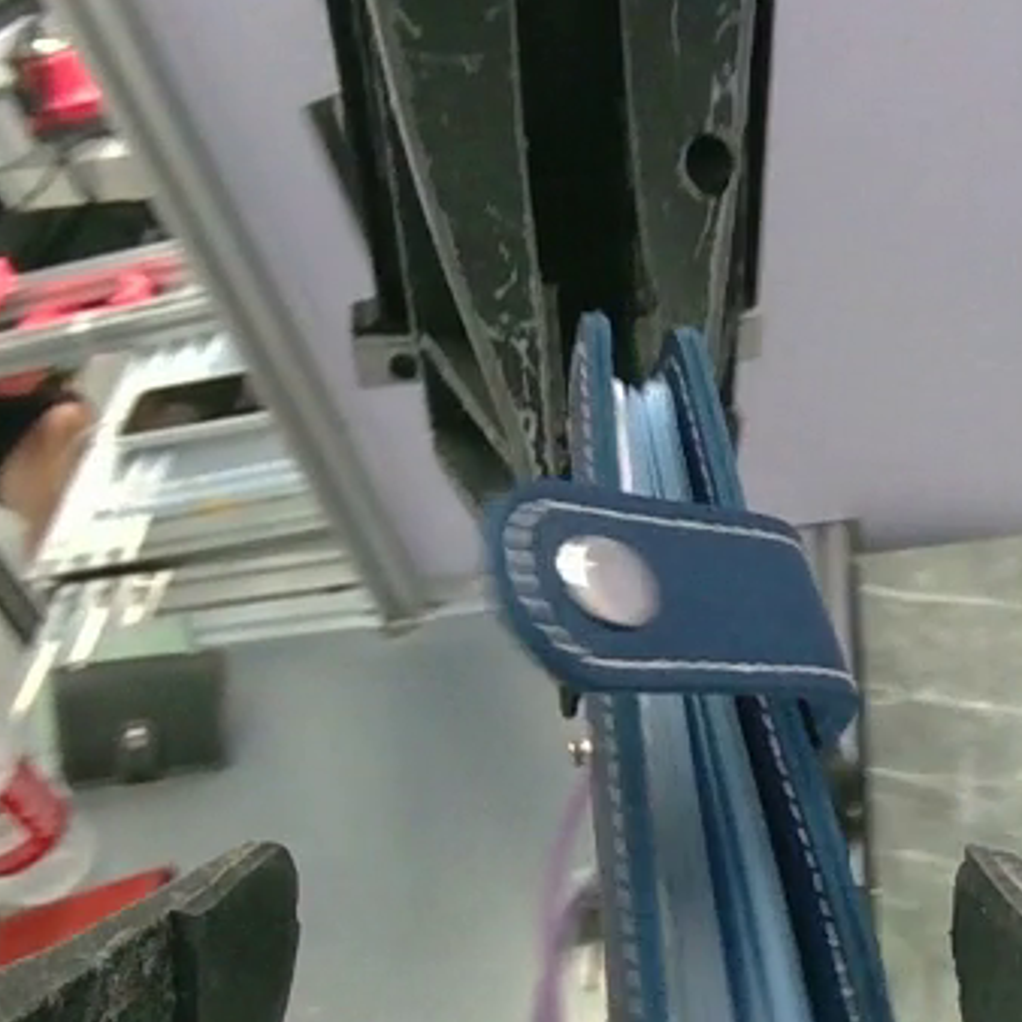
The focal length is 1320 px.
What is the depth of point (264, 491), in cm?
101.7
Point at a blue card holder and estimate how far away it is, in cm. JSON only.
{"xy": [657, 594], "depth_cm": 12.8}
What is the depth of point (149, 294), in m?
1.235
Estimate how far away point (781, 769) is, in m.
0.150
